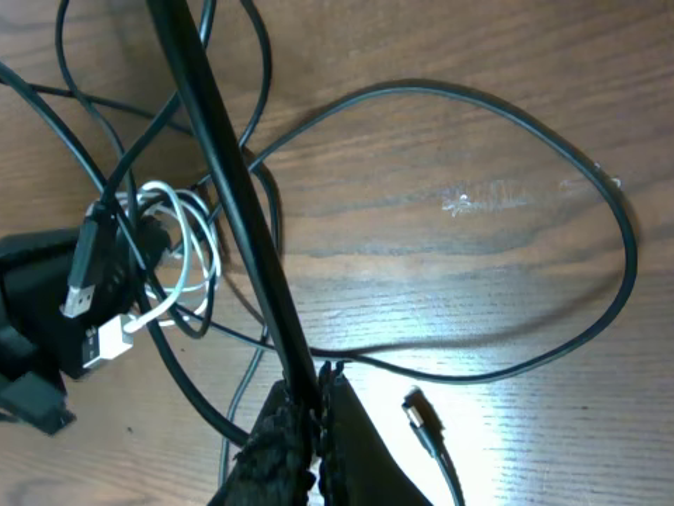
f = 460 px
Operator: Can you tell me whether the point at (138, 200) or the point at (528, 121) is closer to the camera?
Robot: Of the two, the point at (138, 200) and the point at (528, 121), the one nearest the camera is the point at (528, 121).
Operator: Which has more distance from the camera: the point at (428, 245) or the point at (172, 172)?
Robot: Of the point at (172, 172) and the point at (428, 245), the camera is farther from the point at (172, 172).
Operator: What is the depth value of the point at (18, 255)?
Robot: Along the camera's viewing axis, the point at (18, 255) is 21.1 centimetres out.
